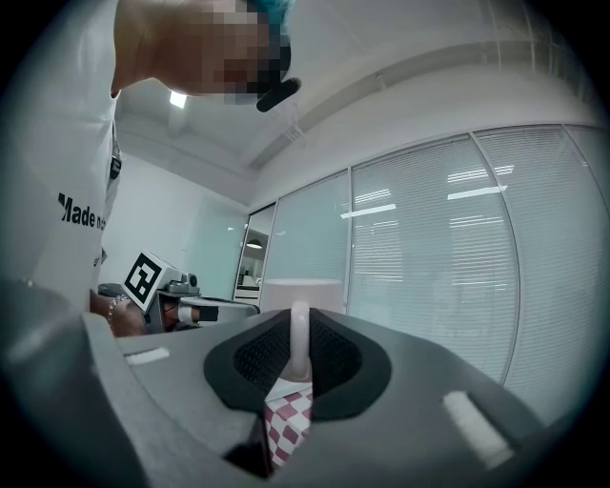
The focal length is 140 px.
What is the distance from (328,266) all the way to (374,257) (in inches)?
16.51

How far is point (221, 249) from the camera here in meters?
2.552

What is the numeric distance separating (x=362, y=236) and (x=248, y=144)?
308.5 centimetres

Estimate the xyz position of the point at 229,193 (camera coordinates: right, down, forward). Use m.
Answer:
(-1.635, -1.043, 2.799)

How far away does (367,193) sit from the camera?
1.222 m

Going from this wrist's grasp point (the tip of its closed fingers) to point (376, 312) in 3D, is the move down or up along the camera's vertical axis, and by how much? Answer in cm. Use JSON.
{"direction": "down", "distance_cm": 44.2}

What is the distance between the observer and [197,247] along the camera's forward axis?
2.216m

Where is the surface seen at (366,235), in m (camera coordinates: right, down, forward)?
(0.499, -0.045, 1.121)

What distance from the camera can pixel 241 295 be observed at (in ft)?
8.868

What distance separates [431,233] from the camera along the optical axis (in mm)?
794

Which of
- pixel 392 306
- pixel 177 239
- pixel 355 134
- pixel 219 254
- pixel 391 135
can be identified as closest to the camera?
pixel 392 306

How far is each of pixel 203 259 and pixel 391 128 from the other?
3.373 meters

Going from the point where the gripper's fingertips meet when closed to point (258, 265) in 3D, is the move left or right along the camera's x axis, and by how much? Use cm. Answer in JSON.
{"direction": "left", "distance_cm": 81.4}

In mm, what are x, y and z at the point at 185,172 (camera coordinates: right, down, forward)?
(-2304, -1317, 2136)

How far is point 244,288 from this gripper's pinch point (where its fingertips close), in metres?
3.067

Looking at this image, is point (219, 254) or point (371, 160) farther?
point (219, 254)

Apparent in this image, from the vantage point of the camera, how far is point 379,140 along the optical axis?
126.2 centimetres

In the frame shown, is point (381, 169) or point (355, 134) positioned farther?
point (355, 134)

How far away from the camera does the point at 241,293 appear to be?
8.915 ft

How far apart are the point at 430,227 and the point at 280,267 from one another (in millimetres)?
1570

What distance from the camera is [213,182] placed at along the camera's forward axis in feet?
8.411

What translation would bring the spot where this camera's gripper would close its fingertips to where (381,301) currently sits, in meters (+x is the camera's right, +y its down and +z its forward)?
(0.538, 0.366, 0.783)

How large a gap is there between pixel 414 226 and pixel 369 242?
0.358 metres

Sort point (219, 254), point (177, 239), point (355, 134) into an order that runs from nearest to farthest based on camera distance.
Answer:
point (355, 134) → point (177, 239) → point (219, 254)

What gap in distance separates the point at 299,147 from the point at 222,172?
1.754 meters

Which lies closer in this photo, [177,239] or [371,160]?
[371,160]

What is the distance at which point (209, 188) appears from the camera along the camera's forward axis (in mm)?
2486
